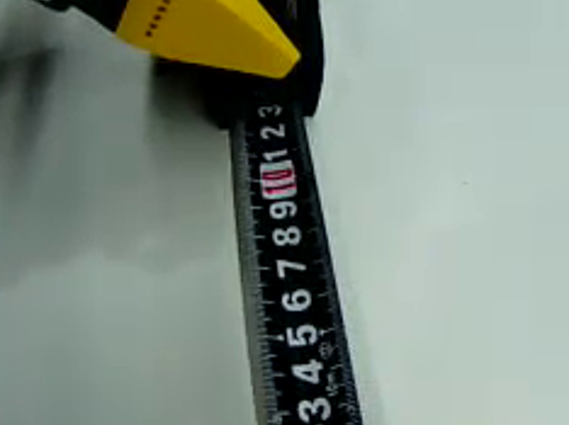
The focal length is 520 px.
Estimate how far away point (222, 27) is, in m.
0.127
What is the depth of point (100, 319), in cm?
14.8
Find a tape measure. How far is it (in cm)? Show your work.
Position in the image: (305, 382)
Endpoints: (248, 326), (339, 310)
Size in the image = √((339 - 248)² + (326 - 310)²) = 92 px
Physical size ≈ 2.4 cm
Distance from the camera = focal length × physical size / size in the image = 520 × 2.4 / 92 = 13.6 cm
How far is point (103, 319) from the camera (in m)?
0.148
